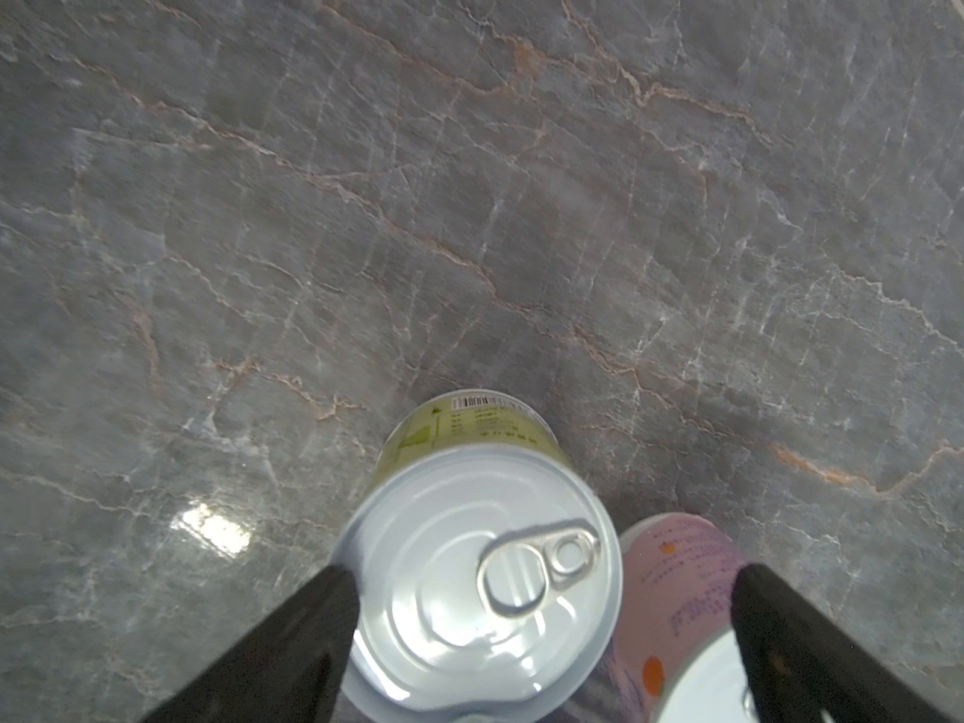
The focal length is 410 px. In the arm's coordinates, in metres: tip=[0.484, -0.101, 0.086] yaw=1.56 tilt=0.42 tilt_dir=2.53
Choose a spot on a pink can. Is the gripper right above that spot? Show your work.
Pink can: at (674, 656)
Spot straight below the gripper: (537, 585)
Offset right in the image ~ 0.046 m
Offset up in the image ~ -0.039 m
Image right, in the arm's axes = (cos(yaw), sin(yaw)) = (cos(1.56), sin(1.56)) = (0.011, 1.000)
Image up, in the arm's axes = (-sin(yaw), cos(yaw)) = (-1.000, 0.011)
Move = offset right * image right + offset up * image up = 0.046 * (0.011, 1.000) + (-0.039) * (-1.000, 0.011) = (0.040, 0.046) m
Target = tip + move = (0.484, -0.101) + (0.040, 0.046) = (0.524, -0.055) m
Distance to move = sqrt(0.040**2 + 0.046**2) = 0.061 m
Lined up (within 0.02 m)? 0.061 >= 0.02, so no
